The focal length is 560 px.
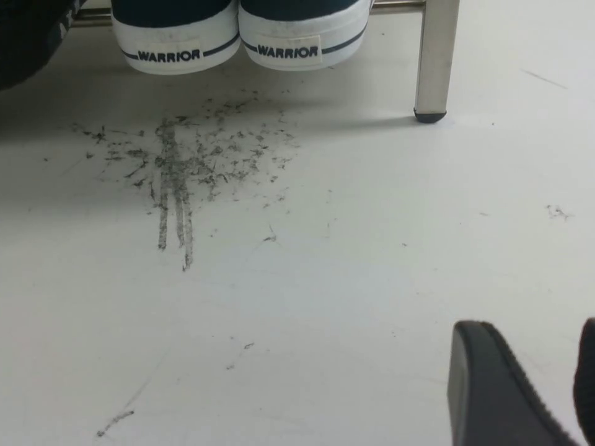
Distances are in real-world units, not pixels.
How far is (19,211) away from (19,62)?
0.290ft

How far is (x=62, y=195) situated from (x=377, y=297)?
0.211 meters

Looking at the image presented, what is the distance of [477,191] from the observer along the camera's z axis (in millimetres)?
362

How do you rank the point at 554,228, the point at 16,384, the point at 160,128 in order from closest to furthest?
the point at 16,384, the point at 554,228, the point at 160,128

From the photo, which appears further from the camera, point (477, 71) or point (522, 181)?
point (477, 71)

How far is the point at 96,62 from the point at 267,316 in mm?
326

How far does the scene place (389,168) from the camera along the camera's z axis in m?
0.381

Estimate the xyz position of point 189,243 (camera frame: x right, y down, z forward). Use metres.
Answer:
(-0.063, 0.012, 0.329)

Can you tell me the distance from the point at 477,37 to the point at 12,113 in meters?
0.409

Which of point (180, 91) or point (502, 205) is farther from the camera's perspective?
point (180, 91)

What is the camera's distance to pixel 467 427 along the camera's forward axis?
8.2 centimetres

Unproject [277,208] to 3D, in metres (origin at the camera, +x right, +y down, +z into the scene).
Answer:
(-0.013, -0.009, 0.352)

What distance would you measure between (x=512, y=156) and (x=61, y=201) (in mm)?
301

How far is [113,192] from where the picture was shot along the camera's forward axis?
365mm

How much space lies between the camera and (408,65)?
489 mm

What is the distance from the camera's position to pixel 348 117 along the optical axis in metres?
0.429

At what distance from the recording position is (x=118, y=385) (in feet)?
0.855

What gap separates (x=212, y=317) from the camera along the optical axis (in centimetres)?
28.9

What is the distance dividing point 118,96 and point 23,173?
0.109 metres

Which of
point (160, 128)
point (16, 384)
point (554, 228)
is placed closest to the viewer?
point (16, 384)

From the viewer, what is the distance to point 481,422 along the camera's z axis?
8.2 centimetres

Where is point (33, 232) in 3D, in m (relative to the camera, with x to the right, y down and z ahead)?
(-0.156, 0.006, 0.338)

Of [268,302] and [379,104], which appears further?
[379,104]
